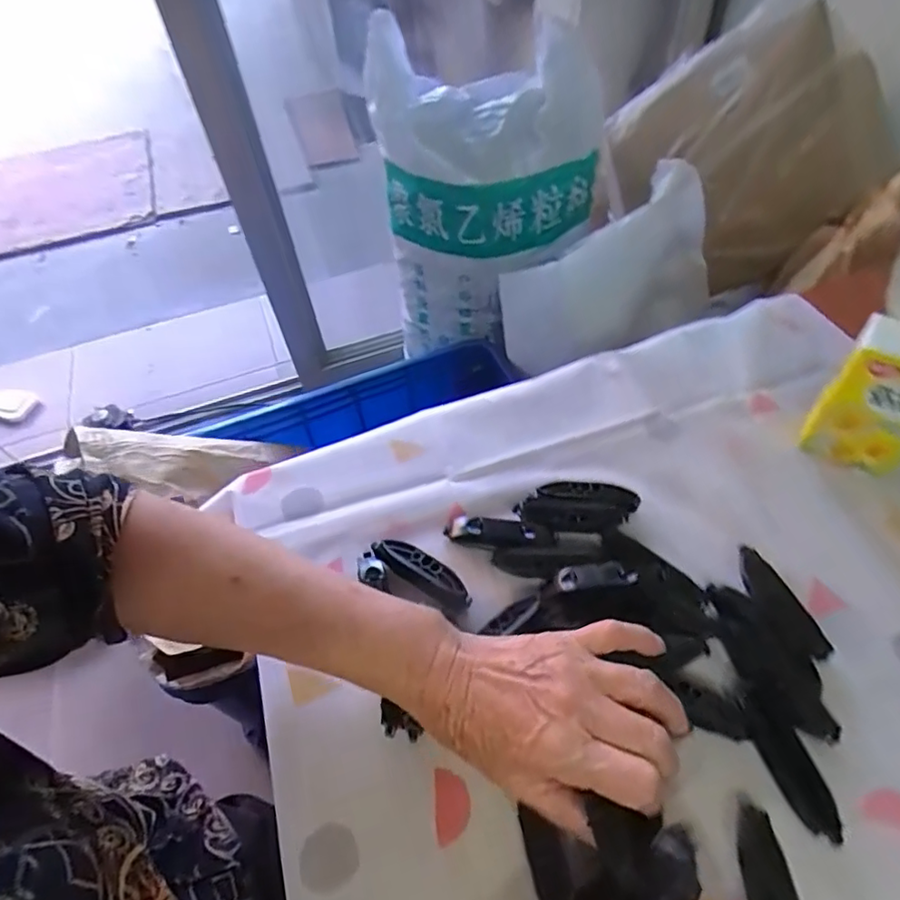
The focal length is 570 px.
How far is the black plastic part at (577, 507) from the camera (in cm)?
42.9
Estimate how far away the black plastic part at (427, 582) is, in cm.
40.8
